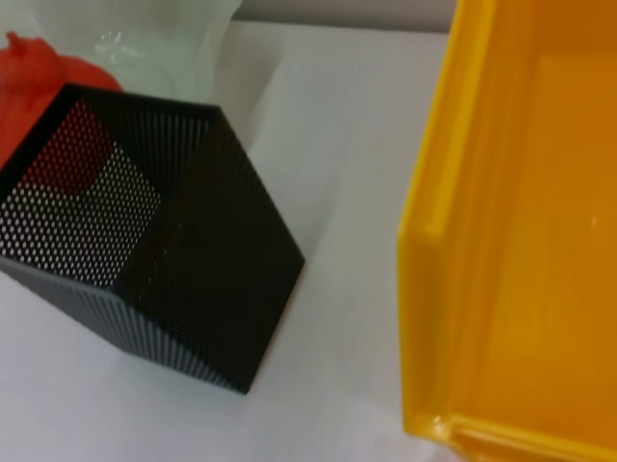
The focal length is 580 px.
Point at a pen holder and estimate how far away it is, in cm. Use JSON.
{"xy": [146, 242], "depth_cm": 16.7}
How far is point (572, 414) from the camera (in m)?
0.217
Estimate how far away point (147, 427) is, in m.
0.254
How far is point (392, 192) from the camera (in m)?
0.287
